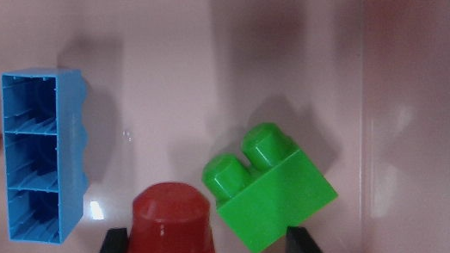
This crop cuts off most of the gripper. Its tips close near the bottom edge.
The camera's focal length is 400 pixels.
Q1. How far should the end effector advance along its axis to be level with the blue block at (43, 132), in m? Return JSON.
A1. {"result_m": 0.060}

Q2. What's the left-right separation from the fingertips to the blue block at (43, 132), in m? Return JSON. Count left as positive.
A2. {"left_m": 0.084}

